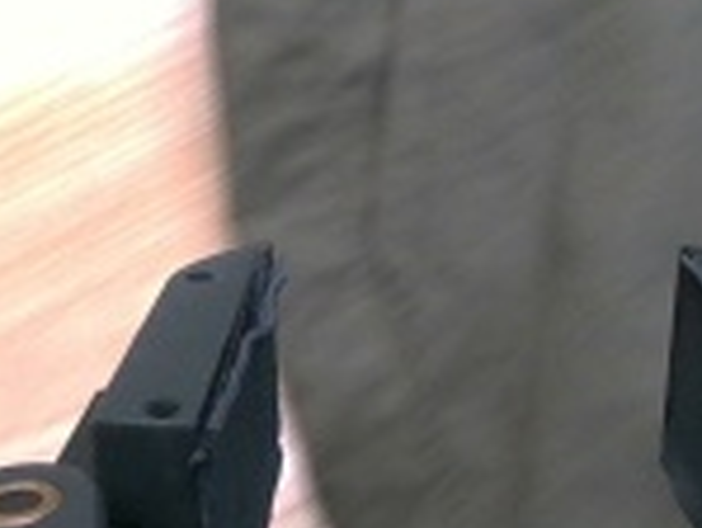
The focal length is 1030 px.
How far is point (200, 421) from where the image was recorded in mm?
74

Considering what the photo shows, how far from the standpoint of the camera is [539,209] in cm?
15.9

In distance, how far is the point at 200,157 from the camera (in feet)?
0.539

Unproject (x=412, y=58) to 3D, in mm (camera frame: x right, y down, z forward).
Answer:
(11, -35, 174)

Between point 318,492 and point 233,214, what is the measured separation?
46 mm

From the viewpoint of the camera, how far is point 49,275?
0.154m

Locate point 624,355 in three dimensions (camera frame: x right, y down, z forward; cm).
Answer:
(4.0, 1.3, 14.7)

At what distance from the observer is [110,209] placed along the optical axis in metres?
0.160

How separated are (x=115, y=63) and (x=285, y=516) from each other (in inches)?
3.22

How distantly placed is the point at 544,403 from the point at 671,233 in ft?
0.116

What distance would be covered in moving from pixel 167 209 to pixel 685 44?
3.65 inches

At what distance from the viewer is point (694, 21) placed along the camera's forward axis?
17.8 cm

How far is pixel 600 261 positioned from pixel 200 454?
3.77 inches

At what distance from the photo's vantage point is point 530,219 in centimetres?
15.9

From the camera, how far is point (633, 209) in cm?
15.9

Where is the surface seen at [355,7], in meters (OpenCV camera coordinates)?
(0.001, -0.045, 0.179)

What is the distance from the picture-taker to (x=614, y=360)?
146mm
